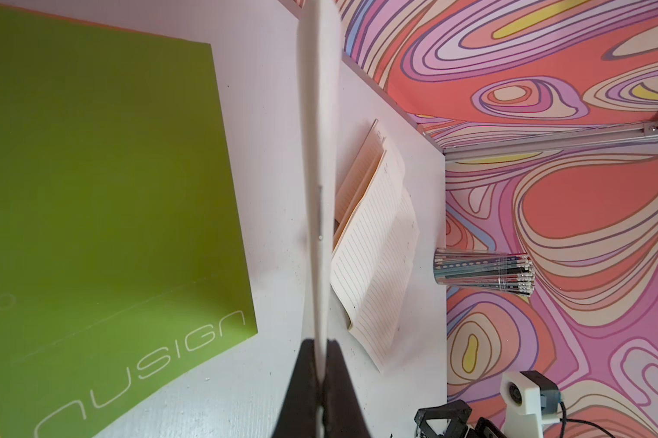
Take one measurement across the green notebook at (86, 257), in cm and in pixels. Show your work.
Physical span ≈ 20.5 cm
Edges: (46, 16), (114, 420)
Apparent span = √((114 - 46)² + (420 - 16)²) = 410 px
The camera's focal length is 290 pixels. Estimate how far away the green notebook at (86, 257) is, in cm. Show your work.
Depth = focal length · physical span / apparent span = 290 · 20.5 / 410 = 14.5 cm
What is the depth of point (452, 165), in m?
0.877
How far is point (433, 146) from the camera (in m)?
0.733
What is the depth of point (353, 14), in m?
0.388
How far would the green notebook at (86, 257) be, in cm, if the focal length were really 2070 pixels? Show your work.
Depth = focal length · physical span / apparent span = 2070 · 20.5 / 410 = 103.5 cm
